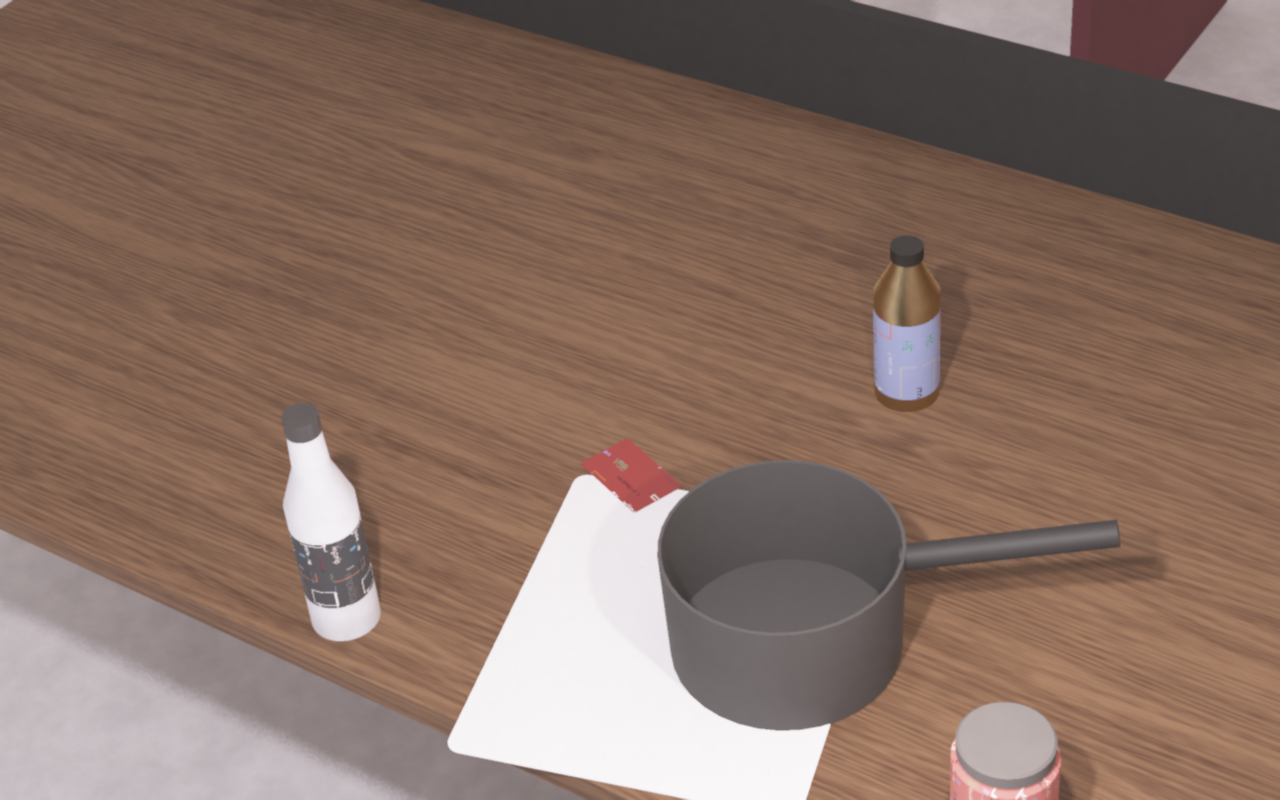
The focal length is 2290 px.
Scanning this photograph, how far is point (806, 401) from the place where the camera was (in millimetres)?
2144

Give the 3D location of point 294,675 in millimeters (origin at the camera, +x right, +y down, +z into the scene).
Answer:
(-440, 351, 2919)

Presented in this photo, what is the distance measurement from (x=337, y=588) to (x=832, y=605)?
1.367 feet

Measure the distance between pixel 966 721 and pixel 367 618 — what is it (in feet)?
1.788

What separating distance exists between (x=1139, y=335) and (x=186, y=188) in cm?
103.0

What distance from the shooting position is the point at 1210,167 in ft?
7.407

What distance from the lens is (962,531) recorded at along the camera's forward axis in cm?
199.8

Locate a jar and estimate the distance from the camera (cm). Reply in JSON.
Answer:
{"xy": [1005, 755], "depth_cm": 166.0}

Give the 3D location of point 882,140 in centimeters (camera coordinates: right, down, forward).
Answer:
(26.0, -27.8, 245.5)

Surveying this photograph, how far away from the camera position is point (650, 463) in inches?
82.40

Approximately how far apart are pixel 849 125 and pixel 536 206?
0.355 meters

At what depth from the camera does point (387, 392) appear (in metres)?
2.201

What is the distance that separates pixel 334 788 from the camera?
277.3cm

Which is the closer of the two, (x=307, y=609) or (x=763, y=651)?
(x=763, y=651)

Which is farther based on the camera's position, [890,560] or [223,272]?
[223,272]

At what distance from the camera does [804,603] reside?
1.941m

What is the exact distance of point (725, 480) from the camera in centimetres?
191.1
